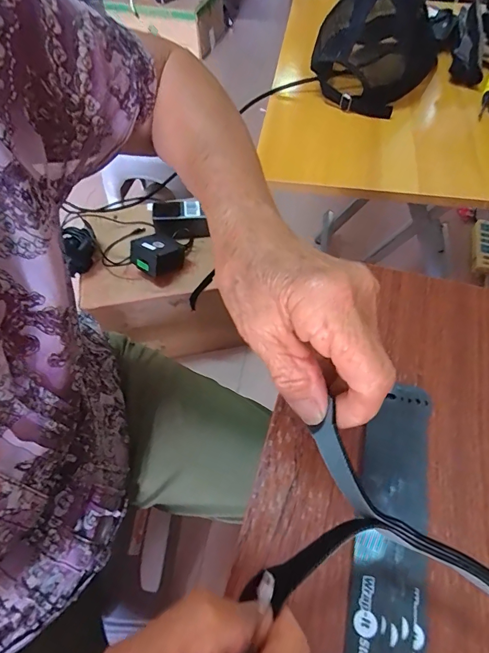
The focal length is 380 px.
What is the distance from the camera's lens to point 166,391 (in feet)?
1.29

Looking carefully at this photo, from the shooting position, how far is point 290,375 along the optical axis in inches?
7.03

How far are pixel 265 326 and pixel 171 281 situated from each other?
2.004 feet

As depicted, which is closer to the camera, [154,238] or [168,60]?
[168,60]

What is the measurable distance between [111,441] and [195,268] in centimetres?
48.8

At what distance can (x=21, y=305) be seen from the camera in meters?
0.23

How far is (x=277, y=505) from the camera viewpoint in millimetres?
275

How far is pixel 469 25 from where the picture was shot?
63.8cm

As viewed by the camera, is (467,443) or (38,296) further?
(467,443)

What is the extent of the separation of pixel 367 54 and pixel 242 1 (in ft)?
6.41

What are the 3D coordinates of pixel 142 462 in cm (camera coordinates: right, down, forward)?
(-9.9, 13.5, 37.7)

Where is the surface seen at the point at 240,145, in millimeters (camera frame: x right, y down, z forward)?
(-2, -118, 255)

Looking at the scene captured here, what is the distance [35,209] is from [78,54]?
92mm

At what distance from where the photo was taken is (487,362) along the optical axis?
12.12 inches

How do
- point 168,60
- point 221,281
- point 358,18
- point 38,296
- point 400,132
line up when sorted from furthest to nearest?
point 358,18
point 400,132
point 168,60
point 38,296
point 221,281

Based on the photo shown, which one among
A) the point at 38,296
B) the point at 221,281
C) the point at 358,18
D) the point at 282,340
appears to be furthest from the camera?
the point at 358,18

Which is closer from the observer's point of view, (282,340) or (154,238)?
(282,340)

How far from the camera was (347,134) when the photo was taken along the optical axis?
594mm

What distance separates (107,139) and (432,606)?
366 mm

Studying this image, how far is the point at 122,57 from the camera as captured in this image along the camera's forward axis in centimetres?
24.9

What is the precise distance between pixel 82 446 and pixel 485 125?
0.67m

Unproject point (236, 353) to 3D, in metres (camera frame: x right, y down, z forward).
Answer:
(-0.017, 0.067, 0.899)

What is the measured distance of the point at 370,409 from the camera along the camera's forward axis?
6.60 inches
